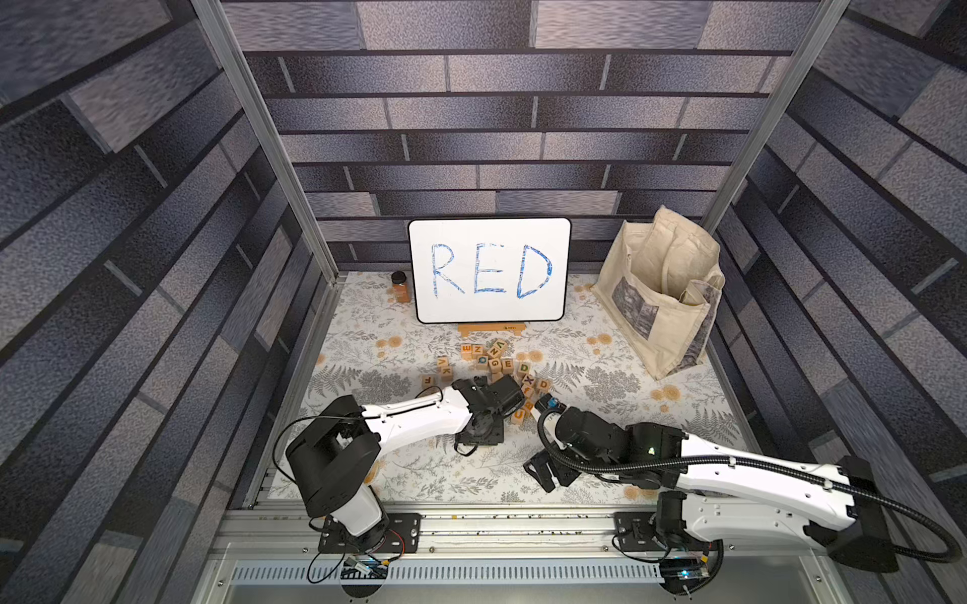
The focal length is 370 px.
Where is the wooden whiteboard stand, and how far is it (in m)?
(465, 328), 1.058 m
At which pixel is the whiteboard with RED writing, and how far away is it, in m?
(465, 270), 0.979 m
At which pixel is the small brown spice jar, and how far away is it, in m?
(401, 288), 1.101 m
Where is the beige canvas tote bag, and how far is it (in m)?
(658, 282), 1.054 m
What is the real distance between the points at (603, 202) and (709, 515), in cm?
80.5
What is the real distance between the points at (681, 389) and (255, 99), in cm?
124.6
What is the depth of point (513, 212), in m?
1.10
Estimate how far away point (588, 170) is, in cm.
99.8
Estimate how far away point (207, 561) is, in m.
0.73
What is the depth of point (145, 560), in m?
0.59
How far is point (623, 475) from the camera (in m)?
0.52
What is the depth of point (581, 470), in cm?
61.6
